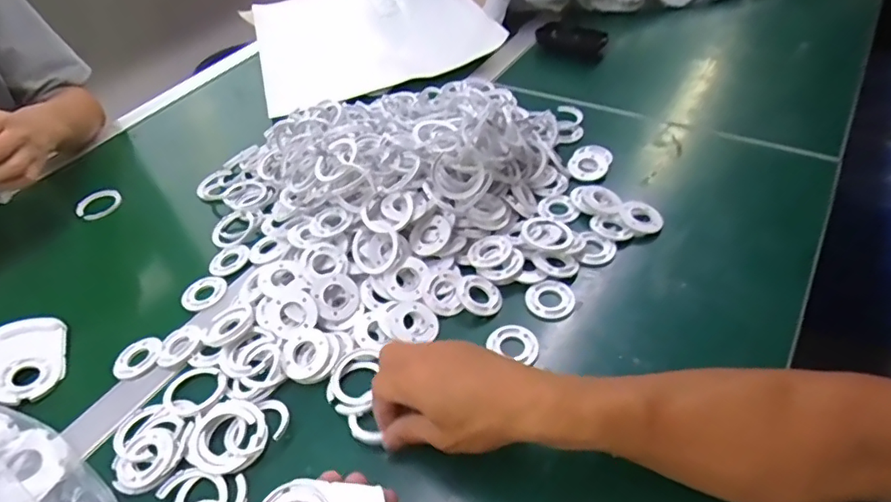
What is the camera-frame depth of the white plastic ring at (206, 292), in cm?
54.5
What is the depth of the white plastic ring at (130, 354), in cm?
49.3
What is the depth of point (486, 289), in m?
0.49
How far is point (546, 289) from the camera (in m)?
0.49
